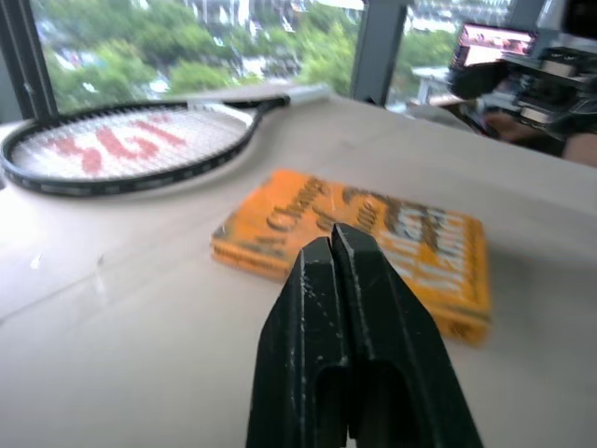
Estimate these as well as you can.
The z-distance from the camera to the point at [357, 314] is 6.4 centimeters.
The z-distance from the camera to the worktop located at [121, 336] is 24.4 centimeters.
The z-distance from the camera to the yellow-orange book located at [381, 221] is 35.5 centimeters.
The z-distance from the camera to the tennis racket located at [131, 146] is 47.9 centimeters.
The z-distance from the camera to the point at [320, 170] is 47.6 centimeters.
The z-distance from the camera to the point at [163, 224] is 35.4 centimeters.
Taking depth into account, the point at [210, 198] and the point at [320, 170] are 15.1 centimeters apart.
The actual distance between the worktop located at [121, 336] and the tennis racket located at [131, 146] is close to 31.2 centimeters.
